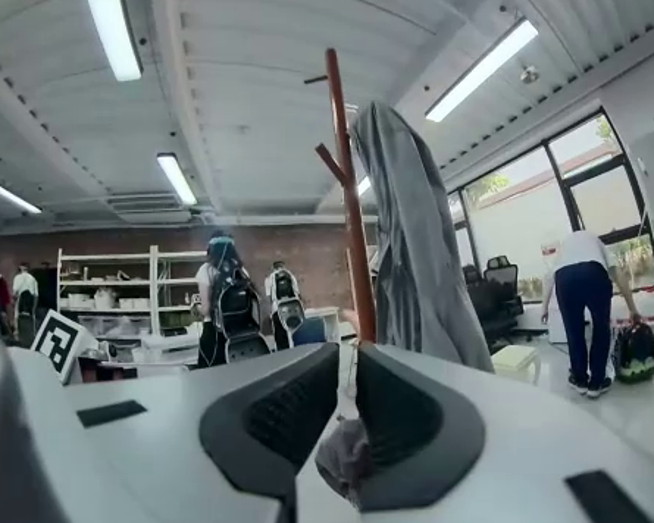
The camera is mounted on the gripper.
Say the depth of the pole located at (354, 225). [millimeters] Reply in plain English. From the lens, the pole located at (354, 225) is about 395 millimeters away.
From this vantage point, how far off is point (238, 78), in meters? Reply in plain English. Point (238, 78) has a depth from the camera of 1.525 meters.
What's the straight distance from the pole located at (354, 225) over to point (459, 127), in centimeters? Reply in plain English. Taking depth into account, the pole located at (354, 225) and point (459, 127) are 307.7 centimeters apart.
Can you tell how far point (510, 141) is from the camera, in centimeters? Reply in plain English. Point (510, 141) has a depth from the camera of 221.9 centimeters.
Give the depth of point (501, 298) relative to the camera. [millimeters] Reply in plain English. Point (501, 298) appears at a camera distance of 2319 millimeters.
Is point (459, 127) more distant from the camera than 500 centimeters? no
